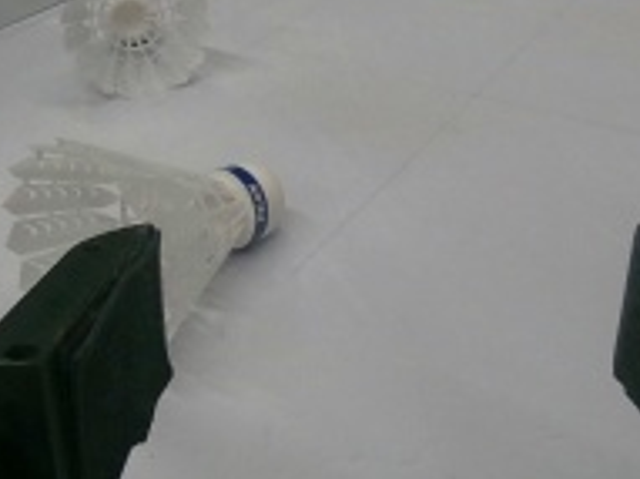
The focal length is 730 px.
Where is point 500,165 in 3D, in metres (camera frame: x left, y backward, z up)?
(-0.066, -0.263, 0.027)

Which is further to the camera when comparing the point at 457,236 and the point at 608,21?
the point at 608,21

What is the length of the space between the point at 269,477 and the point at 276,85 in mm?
201

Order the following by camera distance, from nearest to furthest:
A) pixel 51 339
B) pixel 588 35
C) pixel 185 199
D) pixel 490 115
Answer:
pixel 51 339
pixel 185 199
pixel 490 115
pixel 588 35

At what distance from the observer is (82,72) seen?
32.2 centimetres

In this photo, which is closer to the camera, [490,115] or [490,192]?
[490,192]

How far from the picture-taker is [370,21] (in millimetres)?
376

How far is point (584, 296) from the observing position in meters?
0.207

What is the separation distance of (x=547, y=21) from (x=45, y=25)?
0.871ft

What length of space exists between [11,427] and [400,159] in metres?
0.217

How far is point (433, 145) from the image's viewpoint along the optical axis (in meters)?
0.277

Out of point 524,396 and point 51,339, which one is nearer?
point 51,339

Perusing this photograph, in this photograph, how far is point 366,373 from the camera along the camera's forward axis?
0.192m

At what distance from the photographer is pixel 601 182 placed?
9.95 inches

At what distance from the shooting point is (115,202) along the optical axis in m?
0.184

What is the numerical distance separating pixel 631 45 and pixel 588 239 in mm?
152

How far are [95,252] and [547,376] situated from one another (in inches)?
5.22

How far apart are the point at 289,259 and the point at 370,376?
0.055 m

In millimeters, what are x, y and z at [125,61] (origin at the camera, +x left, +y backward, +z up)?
(85, -324, 78)

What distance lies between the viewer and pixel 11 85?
34.4 cm

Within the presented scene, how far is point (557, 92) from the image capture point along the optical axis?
303 millimetres

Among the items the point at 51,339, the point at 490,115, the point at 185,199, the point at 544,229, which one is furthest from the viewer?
the point at 490,115

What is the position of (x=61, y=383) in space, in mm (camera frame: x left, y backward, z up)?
(25, -70, -14)
